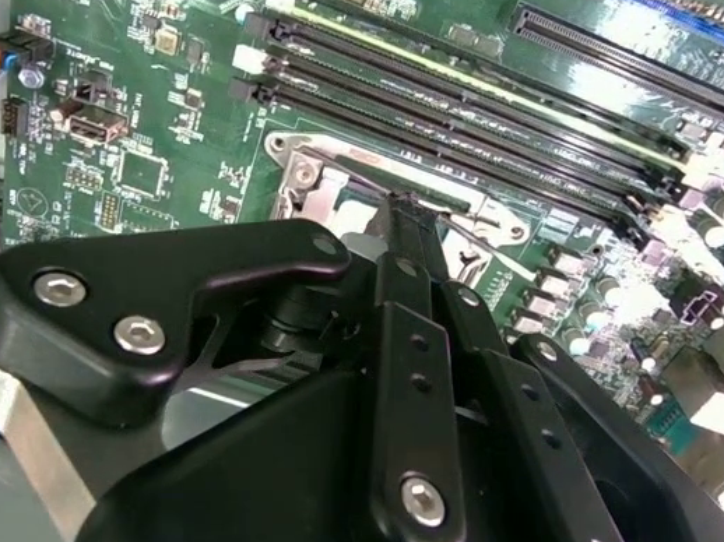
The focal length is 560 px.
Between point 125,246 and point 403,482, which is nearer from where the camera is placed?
point 403,482

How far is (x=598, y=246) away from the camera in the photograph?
211 millimetres

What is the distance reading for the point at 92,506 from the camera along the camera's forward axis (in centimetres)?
6.3

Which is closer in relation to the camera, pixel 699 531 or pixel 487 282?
pixel 699 531

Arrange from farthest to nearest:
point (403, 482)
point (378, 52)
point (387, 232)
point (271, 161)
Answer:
point (271, 161) → point (378, 52) → point (387, 232) → point (403, 482)

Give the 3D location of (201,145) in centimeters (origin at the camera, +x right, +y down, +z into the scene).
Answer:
(-5.8, -4.5, 19.9)

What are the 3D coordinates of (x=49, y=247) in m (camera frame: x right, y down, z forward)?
(-0.045, -0.003, 0.079)

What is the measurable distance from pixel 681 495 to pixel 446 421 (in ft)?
0.15

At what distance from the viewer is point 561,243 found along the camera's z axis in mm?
211

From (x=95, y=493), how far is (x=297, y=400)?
2.8 centimetres

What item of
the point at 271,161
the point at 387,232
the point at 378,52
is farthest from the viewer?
the point at 271,161

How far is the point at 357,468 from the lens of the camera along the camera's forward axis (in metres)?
0.07

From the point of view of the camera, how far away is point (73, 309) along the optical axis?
2.83 inches

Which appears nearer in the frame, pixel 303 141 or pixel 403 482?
pixel 403 482

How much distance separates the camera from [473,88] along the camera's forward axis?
18.1cm

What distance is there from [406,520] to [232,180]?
0.540 ft

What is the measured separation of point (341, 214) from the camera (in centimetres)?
20.1

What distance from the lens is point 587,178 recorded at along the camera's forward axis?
194 millimetres

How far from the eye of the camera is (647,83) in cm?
17.6

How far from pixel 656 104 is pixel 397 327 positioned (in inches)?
5.55

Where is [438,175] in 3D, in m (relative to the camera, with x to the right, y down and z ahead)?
(0.027, -0.034, 0.198)

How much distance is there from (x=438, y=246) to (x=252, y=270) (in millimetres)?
67

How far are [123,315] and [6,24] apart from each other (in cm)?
17.9
